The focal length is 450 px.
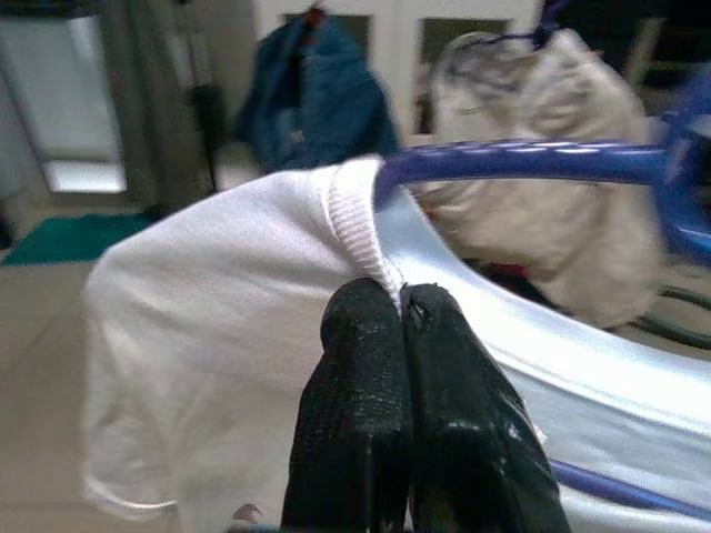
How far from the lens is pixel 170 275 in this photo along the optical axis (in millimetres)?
131

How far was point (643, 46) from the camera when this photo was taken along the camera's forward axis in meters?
0.670

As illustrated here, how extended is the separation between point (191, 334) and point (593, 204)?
2.322 ft

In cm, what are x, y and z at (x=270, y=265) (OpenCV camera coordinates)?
(-2.2, 0.0, 11.2)

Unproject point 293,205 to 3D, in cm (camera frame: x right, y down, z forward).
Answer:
(-1.5, -1.4, 10.5)

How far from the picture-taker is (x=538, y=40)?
668 mm

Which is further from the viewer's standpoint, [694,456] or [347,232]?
[694,456]

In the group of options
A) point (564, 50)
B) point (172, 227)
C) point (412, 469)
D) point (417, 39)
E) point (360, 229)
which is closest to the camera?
point (412, 469)

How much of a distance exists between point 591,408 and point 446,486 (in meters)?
0.093

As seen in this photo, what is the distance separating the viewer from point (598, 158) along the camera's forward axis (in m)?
0.108

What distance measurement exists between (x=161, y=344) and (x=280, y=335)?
4.7cm

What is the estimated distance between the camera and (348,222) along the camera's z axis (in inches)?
3.76

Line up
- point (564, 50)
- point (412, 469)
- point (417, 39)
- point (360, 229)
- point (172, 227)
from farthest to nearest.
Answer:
point (417, 39) > point (564, 50) > point (172, 227) > point (360, 229) > point (412, 469)

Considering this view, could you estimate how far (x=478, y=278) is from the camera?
13.4 centimetres

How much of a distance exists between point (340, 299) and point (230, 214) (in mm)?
50

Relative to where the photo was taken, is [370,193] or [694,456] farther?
[694,456]

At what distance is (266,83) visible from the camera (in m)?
0.710

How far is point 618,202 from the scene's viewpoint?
0.664 meters

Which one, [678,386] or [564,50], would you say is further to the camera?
[564,50]

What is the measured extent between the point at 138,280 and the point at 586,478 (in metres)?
0.145

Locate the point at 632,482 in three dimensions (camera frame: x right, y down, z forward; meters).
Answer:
(0.081, 0.064, 0.134)

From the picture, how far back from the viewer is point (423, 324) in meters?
0.076

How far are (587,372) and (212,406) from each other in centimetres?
11.9
